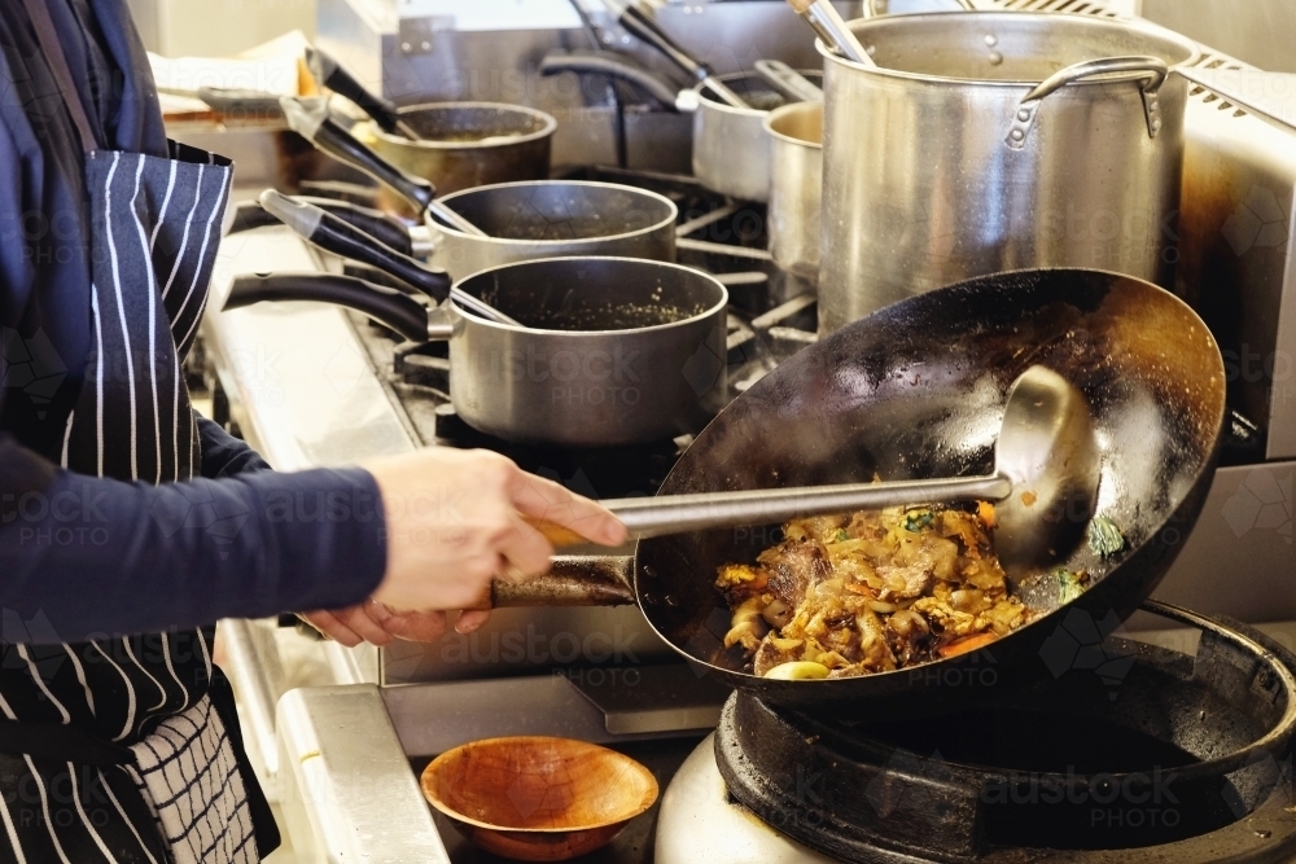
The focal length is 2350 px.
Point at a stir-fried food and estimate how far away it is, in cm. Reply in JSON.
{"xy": [871, 592], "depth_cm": 152.6}
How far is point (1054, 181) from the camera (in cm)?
166.4
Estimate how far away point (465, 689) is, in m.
1.69
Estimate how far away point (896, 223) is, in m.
1.74
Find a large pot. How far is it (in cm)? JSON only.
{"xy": [998, 152], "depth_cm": 166.2}
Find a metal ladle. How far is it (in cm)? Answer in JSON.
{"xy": [1015, 486], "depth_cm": 154.6}
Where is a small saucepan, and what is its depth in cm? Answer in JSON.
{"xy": [560, 347], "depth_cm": 176.3}
